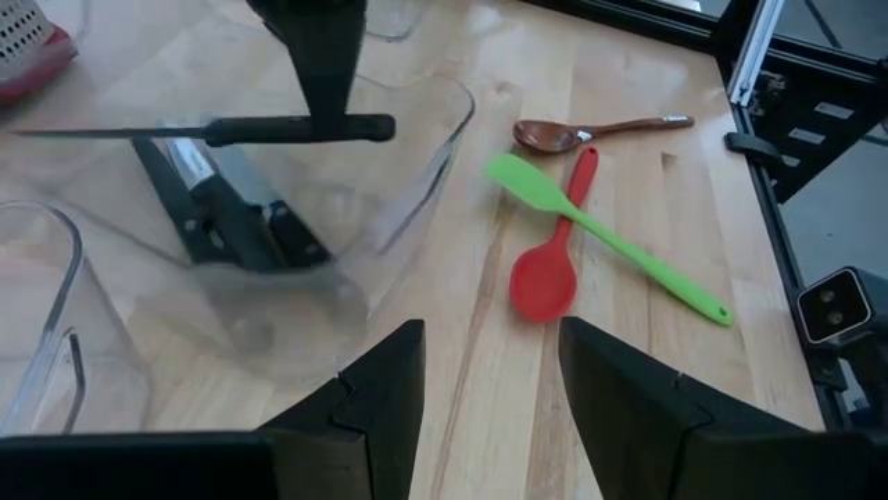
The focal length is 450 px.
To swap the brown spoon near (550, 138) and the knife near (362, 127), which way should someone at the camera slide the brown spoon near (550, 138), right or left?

Left

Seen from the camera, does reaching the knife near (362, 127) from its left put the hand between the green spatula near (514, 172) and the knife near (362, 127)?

No

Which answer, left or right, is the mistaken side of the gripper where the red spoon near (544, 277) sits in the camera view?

Left

